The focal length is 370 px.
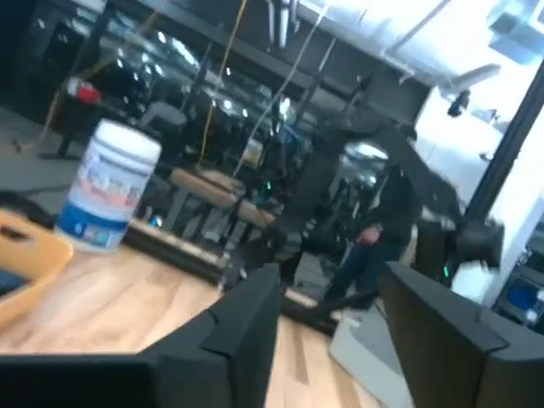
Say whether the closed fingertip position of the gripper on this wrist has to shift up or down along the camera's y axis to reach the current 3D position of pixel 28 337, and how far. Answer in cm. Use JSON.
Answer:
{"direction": "down", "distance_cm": 11.9}

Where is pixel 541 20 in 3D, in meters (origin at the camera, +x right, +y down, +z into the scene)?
(2.419, -1.648, 3.094)

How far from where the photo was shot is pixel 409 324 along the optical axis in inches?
3.28

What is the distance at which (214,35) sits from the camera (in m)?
4.716

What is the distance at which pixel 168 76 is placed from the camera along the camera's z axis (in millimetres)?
4690

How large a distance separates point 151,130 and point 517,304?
483.7 centimetres

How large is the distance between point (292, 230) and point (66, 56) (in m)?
4.937

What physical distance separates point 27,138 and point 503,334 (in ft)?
17.522

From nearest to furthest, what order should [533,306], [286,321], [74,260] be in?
[74,260] < [286,321] < [533,306]

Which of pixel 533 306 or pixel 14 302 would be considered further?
pixel 533 306

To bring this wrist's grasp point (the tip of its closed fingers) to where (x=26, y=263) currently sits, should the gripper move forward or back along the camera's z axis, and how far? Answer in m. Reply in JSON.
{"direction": "forward", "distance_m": 0.346}

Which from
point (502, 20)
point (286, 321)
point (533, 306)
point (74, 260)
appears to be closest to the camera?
point (74, 260)

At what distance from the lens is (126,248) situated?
2.424ft

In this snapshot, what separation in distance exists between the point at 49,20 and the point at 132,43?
938 mm

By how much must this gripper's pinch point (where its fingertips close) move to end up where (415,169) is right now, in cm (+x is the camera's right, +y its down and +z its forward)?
(22.8, -7.9, 50.5)

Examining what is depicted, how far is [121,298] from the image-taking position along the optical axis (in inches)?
21.82

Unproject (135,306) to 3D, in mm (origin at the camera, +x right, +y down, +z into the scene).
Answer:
(-198, 150, 550)

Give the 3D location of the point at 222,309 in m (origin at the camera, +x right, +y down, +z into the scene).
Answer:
(-0.010, 0.021, 0.075)

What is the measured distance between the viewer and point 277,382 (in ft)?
1.696

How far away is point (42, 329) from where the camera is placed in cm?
42.1

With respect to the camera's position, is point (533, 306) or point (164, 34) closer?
point (533, 306)

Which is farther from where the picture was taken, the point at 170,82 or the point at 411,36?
the point at 170,82

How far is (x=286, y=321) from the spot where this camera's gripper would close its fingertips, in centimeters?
67.1

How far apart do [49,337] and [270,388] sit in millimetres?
275

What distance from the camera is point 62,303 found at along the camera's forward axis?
1.584 ft

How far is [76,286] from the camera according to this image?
1.749 ft

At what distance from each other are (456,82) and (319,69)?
5.837ft
